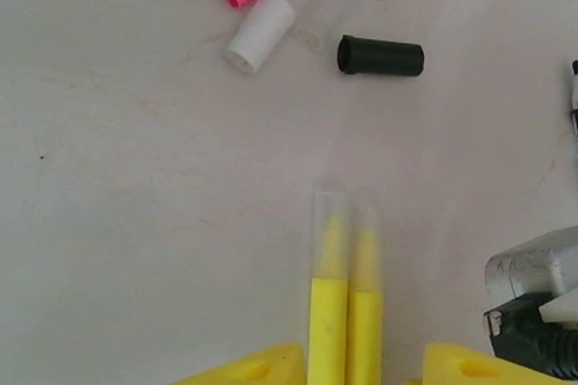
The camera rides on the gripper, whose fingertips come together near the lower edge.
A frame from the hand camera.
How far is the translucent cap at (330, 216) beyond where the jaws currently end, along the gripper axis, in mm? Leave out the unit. 129
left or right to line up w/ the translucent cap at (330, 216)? left
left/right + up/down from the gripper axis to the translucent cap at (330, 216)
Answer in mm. left: 14, down: 44
